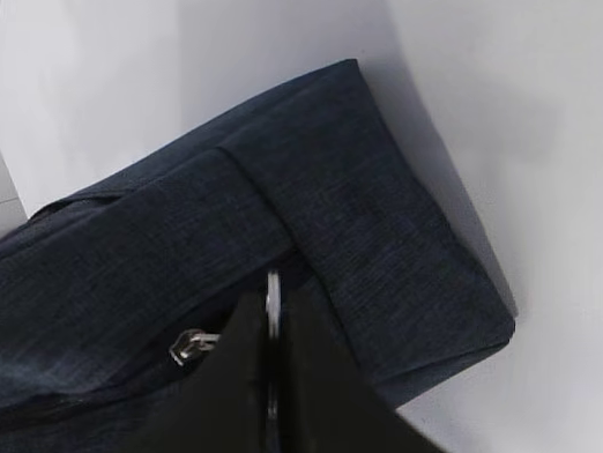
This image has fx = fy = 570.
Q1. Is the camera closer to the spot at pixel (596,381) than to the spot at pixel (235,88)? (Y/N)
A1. Y

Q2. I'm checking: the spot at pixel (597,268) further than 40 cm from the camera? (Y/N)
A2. N

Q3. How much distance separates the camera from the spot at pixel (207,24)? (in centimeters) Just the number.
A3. 31.8

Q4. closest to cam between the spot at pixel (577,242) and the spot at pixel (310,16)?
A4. spot at pixel (577,242)

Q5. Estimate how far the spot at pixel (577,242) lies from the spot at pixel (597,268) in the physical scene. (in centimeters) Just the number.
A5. 1.1

